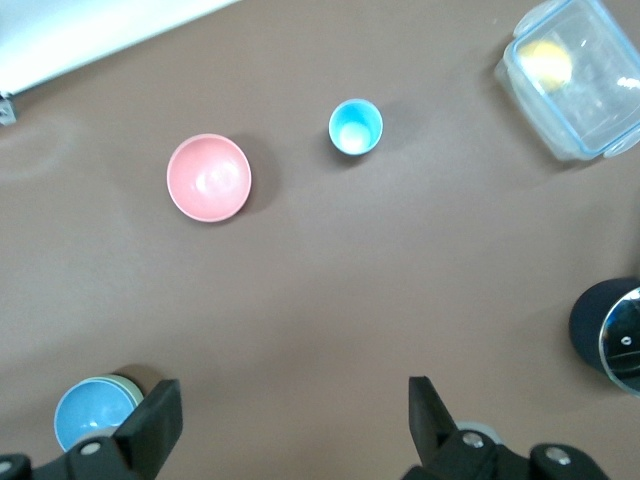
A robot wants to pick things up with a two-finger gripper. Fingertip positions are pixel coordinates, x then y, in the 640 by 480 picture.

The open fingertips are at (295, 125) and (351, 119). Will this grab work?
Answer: No

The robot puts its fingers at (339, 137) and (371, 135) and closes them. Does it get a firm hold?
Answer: No

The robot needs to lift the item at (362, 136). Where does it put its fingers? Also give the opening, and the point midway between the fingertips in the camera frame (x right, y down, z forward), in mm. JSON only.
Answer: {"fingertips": [[327, 132], [383, 133]], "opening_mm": 90, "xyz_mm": [53, -174, 621]}

